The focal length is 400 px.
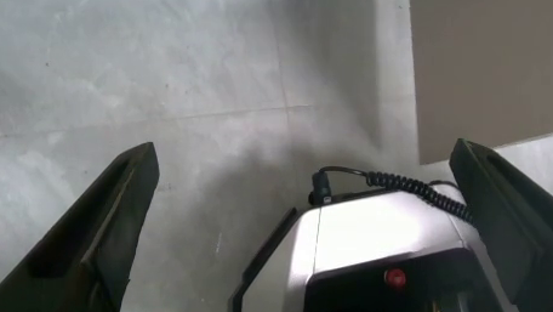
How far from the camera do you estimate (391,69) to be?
2.870ft

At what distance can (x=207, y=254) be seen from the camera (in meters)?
0.752

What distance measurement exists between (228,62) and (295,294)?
0.492m

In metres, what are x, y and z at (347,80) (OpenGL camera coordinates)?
(0.149, 0.159, -0.853)

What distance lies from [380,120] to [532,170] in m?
0.383

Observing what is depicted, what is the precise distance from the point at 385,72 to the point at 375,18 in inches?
4.85

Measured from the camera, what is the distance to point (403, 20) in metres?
0.896

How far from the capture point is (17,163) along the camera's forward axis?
722 mm

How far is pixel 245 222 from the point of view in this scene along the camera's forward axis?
2.533 feet

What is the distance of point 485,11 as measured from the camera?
57.2cm

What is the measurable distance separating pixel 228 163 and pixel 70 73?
34.4 centimetres

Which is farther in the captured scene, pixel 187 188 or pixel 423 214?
pixel 187 188

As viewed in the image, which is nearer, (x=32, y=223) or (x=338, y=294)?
(x=338, y=294)

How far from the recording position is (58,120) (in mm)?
745

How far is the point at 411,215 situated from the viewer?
1.821 ft

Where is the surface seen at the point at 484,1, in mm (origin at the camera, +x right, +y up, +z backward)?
(298, 221, -576)

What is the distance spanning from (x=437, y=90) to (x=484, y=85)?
117 mm

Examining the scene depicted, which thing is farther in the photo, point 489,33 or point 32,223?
point 32,223

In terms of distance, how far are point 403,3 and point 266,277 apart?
69.9 centimetres

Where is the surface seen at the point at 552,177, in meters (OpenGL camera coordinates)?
(0.633, -0.051, -0.903)

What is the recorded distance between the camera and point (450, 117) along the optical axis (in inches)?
25.47
